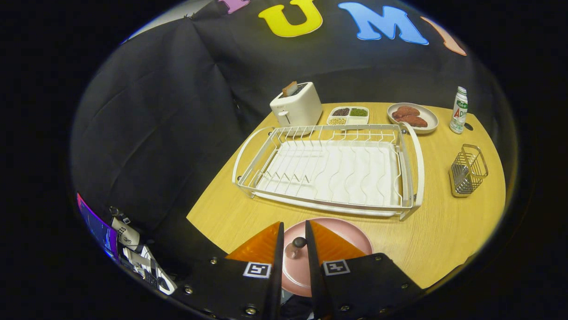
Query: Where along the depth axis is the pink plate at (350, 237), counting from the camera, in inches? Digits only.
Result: 8.8
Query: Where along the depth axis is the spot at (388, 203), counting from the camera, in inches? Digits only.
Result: 9.4
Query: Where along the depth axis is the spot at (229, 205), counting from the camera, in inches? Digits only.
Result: 16.5
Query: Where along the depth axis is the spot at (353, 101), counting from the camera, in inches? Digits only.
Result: 26.1
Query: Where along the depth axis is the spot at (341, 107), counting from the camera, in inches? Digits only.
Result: 23.6
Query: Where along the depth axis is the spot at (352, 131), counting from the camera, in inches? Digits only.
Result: 18.1
